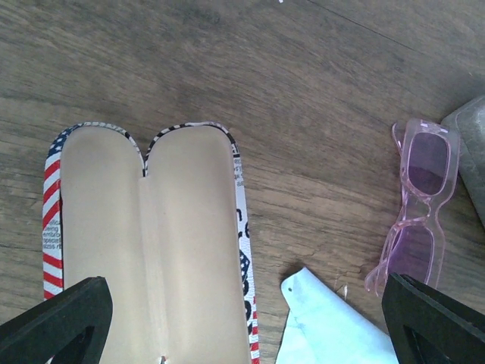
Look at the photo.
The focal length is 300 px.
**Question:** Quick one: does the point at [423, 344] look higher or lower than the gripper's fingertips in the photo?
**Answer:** lower

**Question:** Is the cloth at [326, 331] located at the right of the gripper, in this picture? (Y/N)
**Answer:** Y

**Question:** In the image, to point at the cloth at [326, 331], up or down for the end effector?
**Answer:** down

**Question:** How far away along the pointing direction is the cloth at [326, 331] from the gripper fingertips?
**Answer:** 8.0cm

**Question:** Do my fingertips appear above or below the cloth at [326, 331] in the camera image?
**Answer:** above

